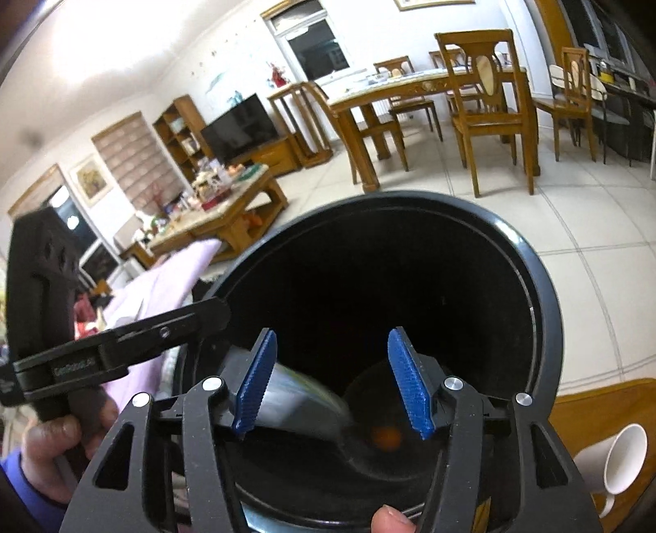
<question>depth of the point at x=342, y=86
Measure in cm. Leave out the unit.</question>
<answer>269</answer>
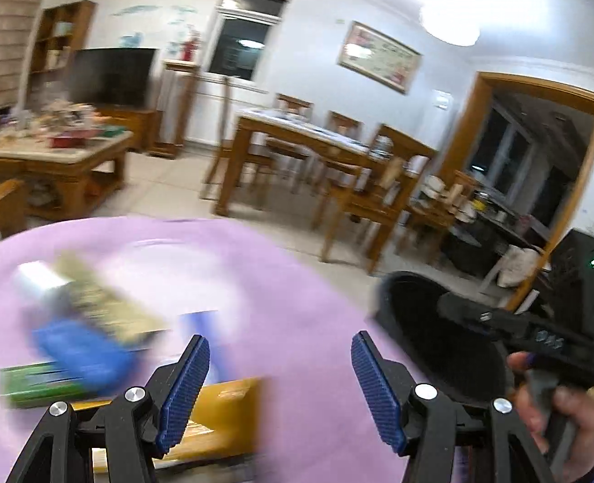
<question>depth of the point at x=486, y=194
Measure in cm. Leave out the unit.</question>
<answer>297</answer>
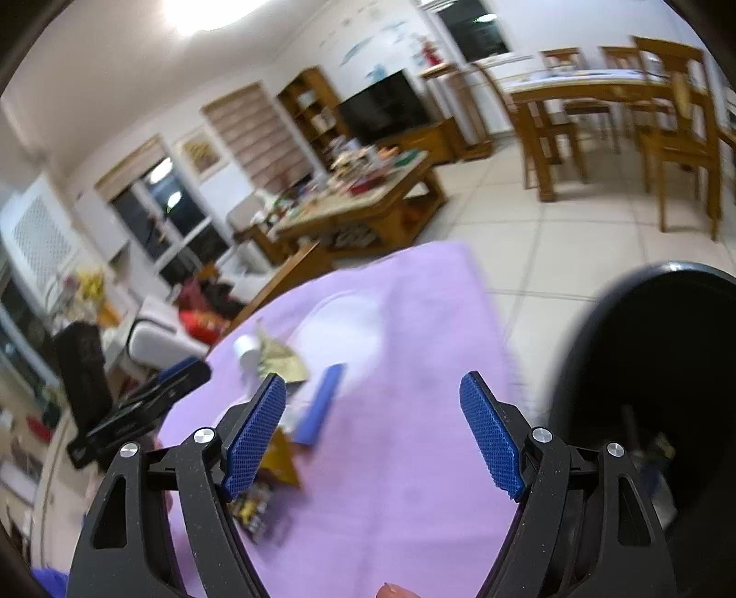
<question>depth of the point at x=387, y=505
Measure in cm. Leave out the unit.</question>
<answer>18</answer>
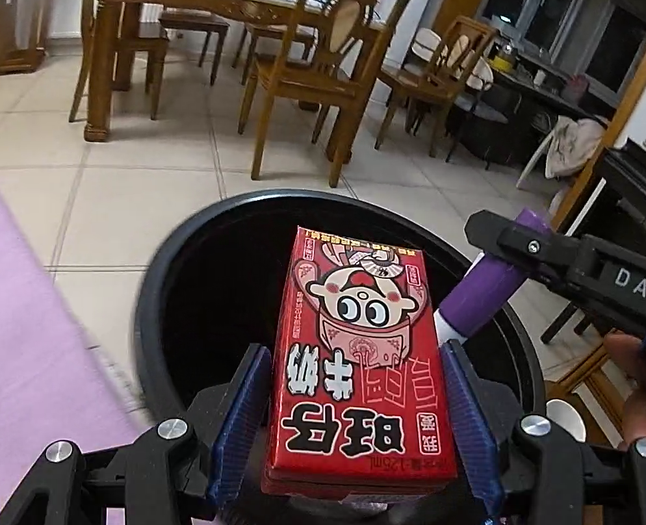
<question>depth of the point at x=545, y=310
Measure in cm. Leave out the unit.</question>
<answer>170</answer>
